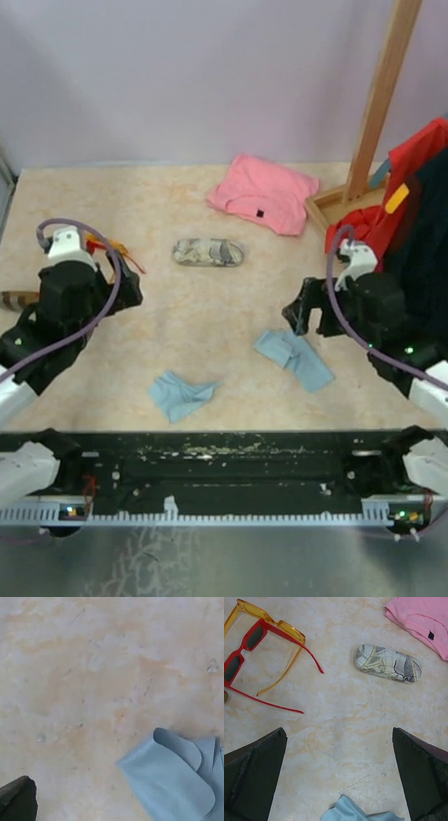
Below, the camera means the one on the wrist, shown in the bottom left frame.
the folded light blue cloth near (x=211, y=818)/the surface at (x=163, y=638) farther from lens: The surface at (x=163, y=638)
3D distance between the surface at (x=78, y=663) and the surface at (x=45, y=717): 60 mm
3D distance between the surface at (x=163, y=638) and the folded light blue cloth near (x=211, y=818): 154 mm
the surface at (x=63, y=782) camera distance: 352 mm
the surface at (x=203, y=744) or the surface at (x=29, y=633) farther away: The surface at (x=29, y=633)
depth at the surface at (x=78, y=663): 370 mm
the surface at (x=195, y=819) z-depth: 273 mm
